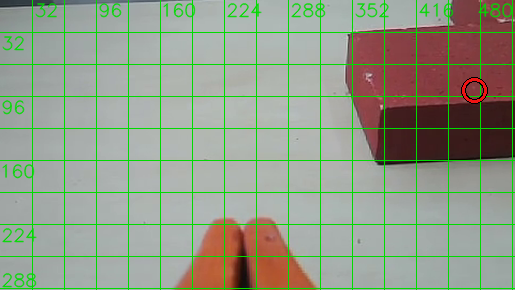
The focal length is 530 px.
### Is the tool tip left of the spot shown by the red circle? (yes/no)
yes

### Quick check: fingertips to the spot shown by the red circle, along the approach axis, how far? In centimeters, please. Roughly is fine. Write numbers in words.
twenty-five centimetres

